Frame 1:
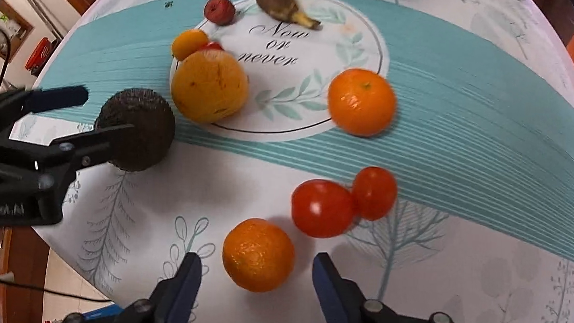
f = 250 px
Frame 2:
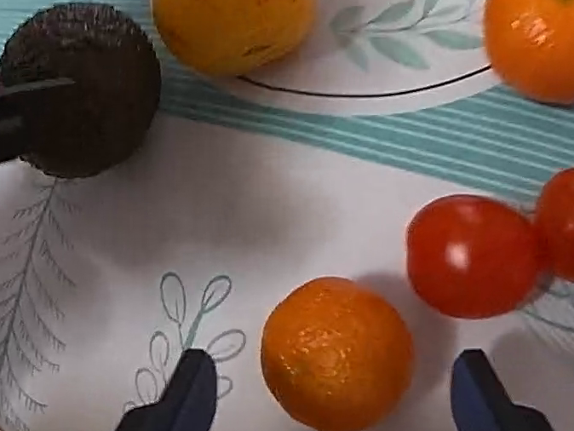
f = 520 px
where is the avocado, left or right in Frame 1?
left

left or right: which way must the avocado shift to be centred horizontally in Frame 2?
right

